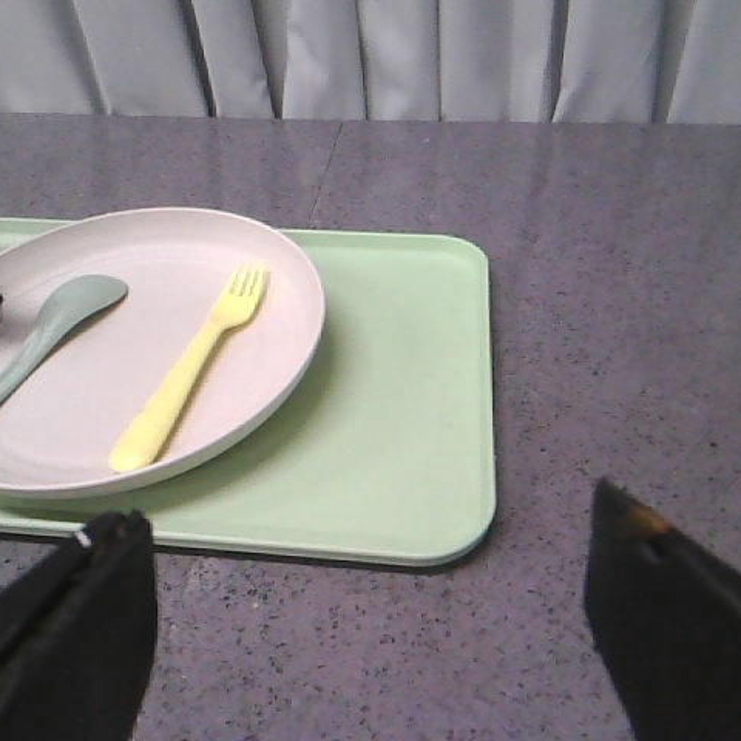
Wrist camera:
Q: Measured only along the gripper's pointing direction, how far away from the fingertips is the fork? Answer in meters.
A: 0.232 m
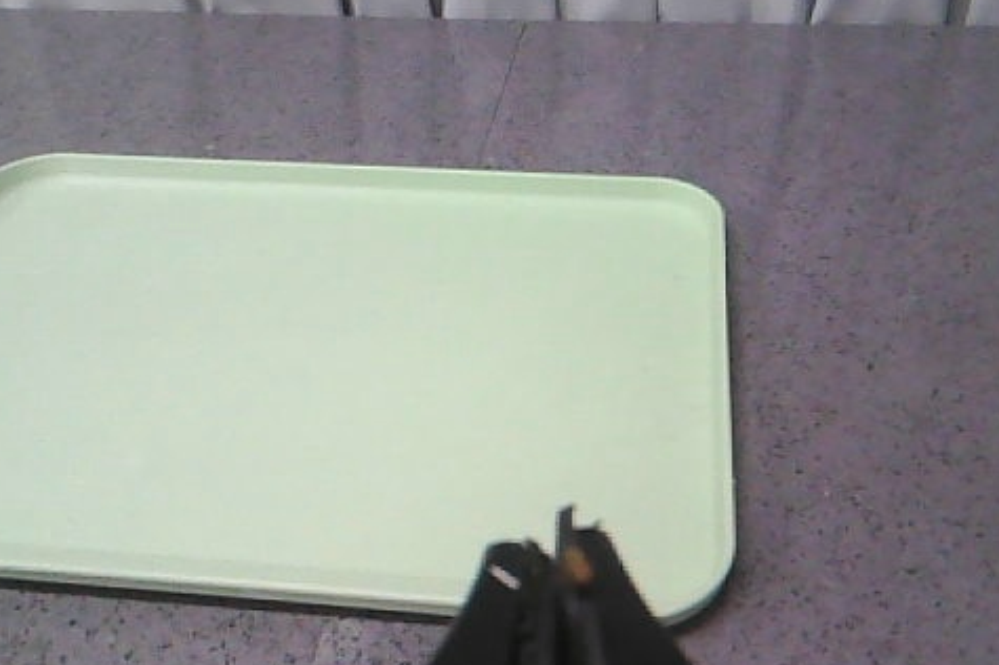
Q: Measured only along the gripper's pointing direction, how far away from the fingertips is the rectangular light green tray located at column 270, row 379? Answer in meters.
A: 0.282 m
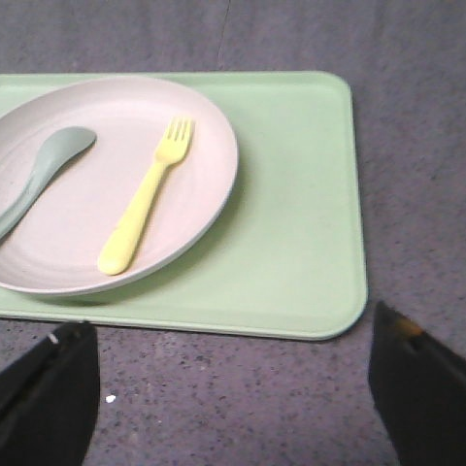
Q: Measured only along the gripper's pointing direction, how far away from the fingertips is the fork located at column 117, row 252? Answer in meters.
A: 0.201 m
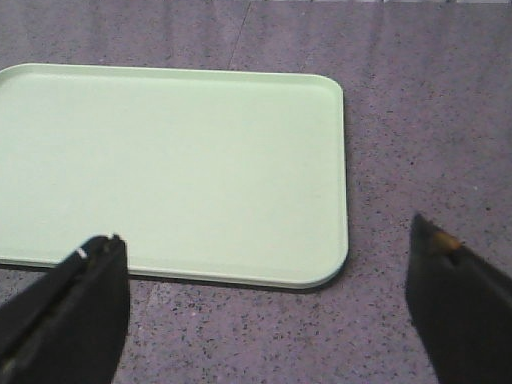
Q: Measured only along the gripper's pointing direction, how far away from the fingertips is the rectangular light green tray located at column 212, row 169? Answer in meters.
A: 0.281 m
